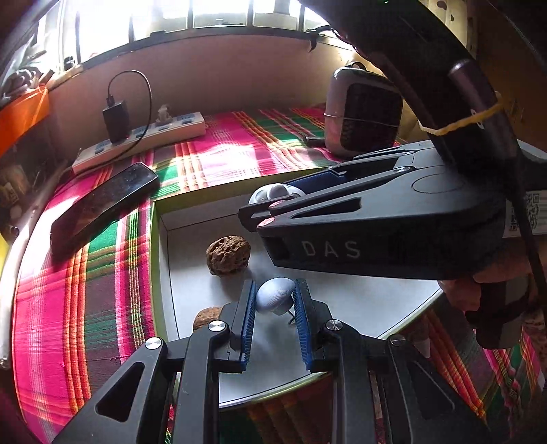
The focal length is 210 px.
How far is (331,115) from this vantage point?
239mm

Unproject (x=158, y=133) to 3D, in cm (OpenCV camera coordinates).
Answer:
(-18.3, -15.8, 27.3)

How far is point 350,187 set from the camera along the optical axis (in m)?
0.077

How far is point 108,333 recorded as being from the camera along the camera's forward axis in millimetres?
104

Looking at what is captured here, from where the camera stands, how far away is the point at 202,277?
0.142 metres

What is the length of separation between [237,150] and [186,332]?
23.5 cm

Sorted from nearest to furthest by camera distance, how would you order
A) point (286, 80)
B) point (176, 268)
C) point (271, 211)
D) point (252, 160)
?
point (271, 211) → point (176, 268) → point (252, 160) → point (286, 80)

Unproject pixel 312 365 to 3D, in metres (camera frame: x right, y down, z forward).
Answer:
(0.014, 0.049, 0.065)

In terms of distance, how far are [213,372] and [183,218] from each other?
0.134 m

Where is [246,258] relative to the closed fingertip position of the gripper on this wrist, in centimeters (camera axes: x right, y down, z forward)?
(-1.7, -1.7, 0.5)

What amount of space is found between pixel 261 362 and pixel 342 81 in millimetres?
293

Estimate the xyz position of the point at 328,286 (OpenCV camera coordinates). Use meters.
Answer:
(0.040, 0.039, 0.144)

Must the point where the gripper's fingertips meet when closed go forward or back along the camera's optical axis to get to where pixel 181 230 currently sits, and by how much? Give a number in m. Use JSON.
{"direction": "forward", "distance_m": 0.038}

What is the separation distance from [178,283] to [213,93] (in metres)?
0.444

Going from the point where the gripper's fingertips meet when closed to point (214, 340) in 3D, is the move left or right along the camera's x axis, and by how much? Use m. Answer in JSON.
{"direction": "left", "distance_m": 0.022}

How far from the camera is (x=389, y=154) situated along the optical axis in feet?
0.346

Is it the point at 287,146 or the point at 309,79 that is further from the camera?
the point at 309,79

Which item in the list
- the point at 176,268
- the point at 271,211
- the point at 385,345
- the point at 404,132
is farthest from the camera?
the point at 404,132

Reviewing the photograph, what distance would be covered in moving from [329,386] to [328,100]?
0.302m

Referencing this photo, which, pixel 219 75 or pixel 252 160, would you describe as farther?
pixel 219 75

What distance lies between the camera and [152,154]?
0.270m

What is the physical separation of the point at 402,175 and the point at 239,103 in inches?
19.30

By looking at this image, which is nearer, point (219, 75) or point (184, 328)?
point (184, 328)

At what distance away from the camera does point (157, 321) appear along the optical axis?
3.47 inches

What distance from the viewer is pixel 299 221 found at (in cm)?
6.5

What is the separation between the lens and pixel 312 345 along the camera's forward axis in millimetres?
71

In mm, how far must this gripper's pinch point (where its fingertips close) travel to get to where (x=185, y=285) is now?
62
